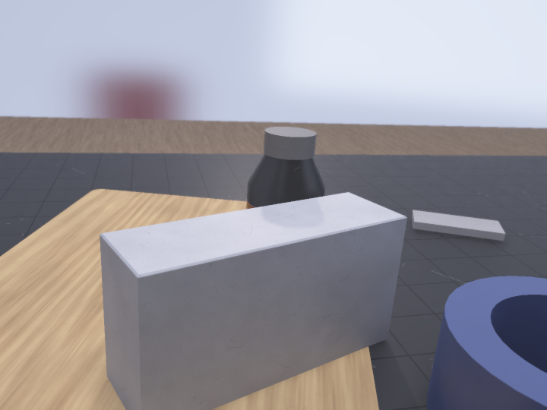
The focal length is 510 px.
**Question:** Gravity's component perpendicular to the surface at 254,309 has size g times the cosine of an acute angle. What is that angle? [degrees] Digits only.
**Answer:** 90

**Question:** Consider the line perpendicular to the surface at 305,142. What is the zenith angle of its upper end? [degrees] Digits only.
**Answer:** 90

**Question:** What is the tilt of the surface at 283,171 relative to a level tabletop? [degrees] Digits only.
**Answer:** 63

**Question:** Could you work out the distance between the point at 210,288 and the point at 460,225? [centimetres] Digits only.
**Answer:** 31

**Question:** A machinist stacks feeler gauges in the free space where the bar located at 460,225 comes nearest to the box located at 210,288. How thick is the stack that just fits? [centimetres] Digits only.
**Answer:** 16

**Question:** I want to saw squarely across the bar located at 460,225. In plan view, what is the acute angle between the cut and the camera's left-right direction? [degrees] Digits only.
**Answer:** 79

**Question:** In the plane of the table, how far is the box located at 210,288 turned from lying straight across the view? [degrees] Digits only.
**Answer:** 35

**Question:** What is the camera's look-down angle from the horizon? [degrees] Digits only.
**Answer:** 19

